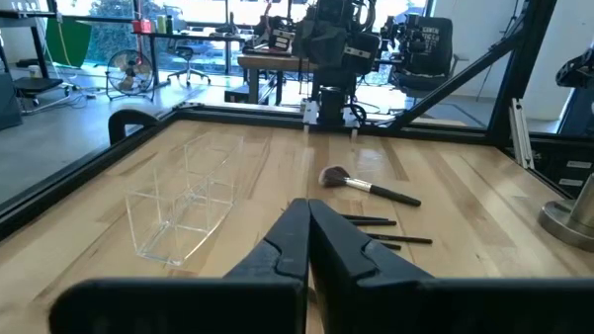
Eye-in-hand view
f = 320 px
So is the brush at [335, 177] left of the fingers, or right of them? right
tcp to the brush at [335, 177] along the approach axis, how far
Report lengths in cm. 36.5
